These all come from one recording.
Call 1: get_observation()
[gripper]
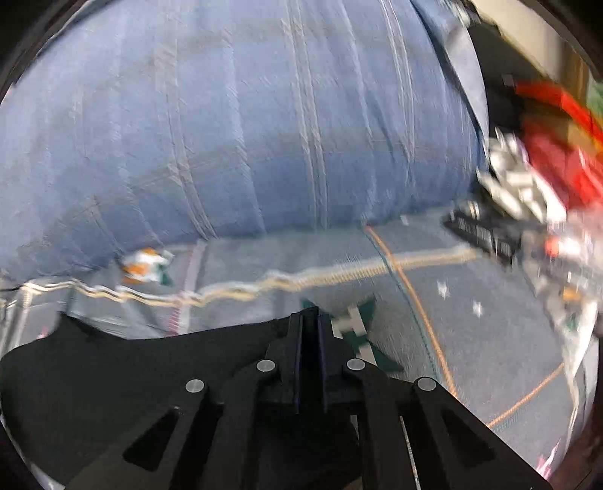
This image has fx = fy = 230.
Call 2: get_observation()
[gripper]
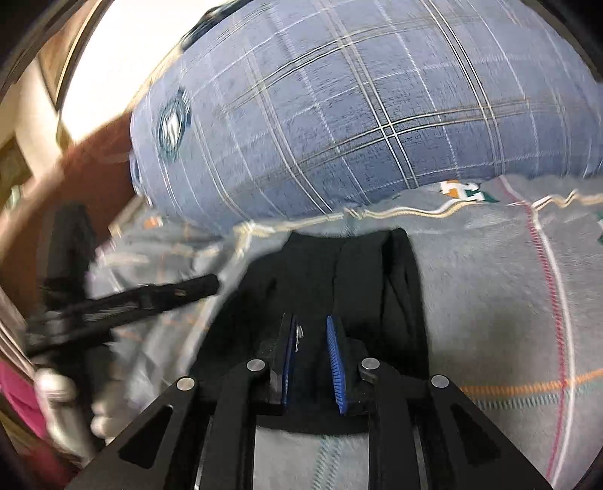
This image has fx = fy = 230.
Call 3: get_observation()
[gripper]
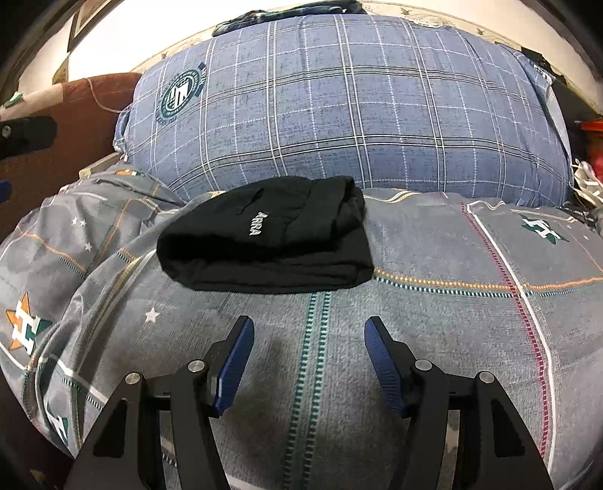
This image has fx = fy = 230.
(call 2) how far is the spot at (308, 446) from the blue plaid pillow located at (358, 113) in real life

387 mm or so.

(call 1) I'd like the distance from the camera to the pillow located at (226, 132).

Depth: 230 mm.

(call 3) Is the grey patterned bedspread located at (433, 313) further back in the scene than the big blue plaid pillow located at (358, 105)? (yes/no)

no

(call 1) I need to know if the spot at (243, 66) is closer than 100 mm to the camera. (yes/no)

no

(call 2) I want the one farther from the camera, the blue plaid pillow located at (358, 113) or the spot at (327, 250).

The blue plaid pillow located at (358, 113), by depth.

